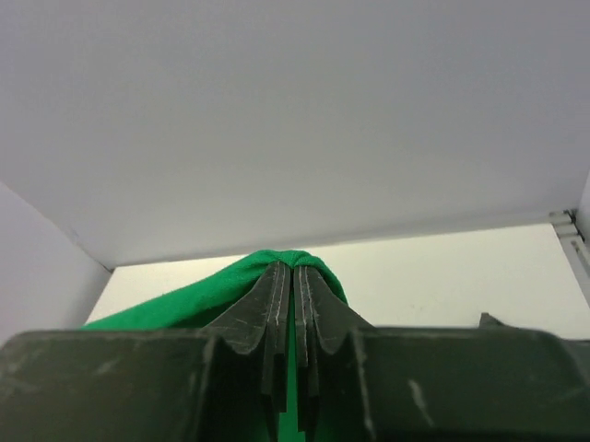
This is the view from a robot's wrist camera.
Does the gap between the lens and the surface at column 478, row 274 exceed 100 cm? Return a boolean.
false
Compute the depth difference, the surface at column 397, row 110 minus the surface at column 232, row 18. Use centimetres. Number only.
7.9
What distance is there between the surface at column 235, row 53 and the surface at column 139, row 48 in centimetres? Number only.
15.4
